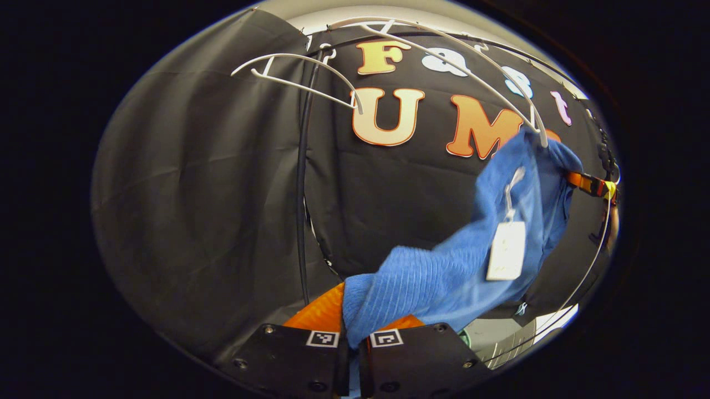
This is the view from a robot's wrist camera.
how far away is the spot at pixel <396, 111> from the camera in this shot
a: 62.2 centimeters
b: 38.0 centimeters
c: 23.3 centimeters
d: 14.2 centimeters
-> a
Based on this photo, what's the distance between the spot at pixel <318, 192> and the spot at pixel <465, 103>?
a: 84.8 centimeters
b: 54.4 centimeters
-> a
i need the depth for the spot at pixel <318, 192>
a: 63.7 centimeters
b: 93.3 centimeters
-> b
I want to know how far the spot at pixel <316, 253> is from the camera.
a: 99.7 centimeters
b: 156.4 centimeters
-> a
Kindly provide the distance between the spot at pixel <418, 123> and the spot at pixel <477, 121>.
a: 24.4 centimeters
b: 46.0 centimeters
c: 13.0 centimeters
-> a
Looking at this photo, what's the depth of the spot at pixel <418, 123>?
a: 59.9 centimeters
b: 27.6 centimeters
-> a
